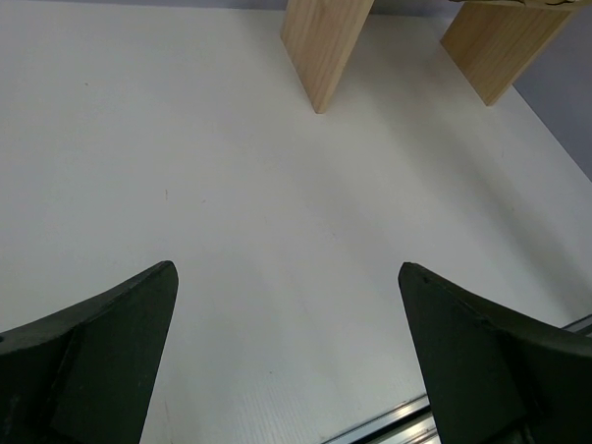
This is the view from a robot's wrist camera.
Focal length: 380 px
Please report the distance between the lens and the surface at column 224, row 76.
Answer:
about 0.602m
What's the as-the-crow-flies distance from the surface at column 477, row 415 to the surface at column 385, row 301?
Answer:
about 0.395m
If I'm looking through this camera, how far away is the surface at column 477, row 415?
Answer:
about 0.089m
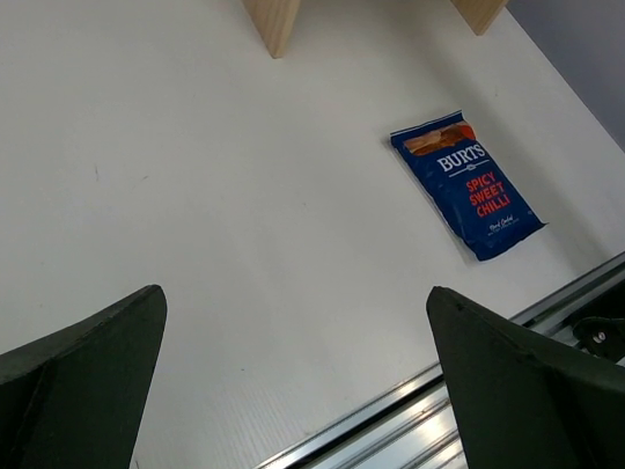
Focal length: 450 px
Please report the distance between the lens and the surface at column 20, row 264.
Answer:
about 0.388m
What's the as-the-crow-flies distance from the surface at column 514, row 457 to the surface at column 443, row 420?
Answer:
about 0.388m
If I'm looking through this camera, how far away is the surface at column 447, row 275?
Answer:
about 0.522m
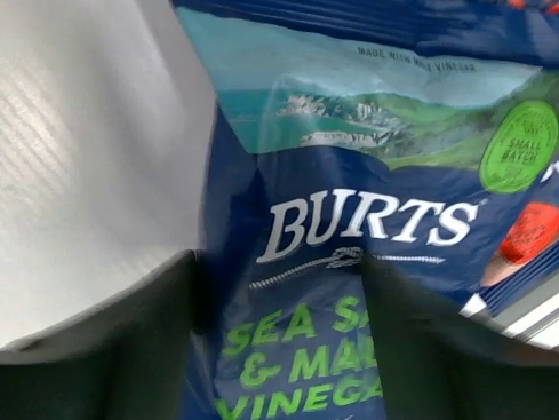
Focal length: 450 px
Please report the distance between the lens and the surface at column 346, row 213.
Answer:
about 0.127m
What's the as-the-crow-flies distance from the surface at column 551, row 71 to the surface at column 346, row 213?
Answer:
about 0.075m
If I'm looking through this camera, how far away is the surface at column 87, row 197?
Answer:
about 0.144m
